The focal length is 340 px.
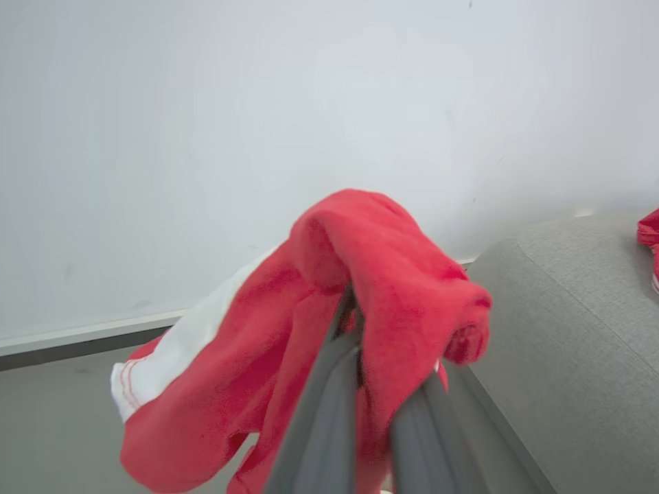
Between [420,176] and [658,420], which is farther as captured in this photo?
[420,176]

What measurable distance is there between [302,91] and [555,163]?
62.3cm

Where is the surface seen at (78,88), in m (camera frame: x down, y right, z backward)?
(-0.187, -0.295, -0.420)

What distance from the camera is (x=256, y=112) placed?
19.48 inches

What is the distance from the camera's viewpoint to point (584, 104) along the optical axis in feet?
2.162

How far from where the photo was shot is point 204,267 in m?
0.625

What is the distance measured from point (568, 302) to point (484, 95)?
0.390m

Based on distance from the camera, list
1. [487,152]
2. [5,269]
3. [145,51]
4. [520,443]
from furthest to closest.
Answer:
[487,152] > [5,269] > [520,443] > [145,51]

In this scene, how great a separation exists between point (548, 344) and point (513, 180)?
0.454 m

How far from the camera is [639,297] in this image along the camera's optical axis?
368 millimetres

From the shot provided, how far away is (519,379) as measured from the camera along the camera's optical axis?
447 millimetres

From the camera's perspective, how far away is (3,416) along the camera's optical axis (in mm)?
544

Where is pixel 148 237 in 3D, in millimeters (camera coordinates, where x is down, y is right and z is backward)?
(-14, -286, -560)

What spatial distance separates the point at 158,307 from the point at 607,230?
2.571 feet

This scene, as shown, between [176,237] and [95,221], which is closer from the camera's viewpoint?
[95,221]

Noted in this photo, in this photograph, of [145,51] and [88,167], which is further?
[88,167]

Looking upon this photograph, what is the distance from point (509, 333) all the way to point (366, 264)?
18.46 inches

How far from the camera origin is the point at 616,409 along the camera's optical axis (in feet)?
1.070

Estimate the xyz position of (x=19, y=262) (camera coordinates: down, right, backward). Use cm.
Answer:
(2.3, -45.3, -51.8)

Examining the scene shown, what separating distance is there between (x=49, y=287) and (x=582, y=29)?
1003 mm

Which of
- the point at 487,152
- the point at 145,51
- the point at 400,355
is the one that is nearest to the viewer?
the point at 400,355

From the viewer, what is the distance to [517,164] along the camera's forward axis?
0.707 meters

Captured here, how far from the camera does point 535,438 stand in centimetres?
42.8
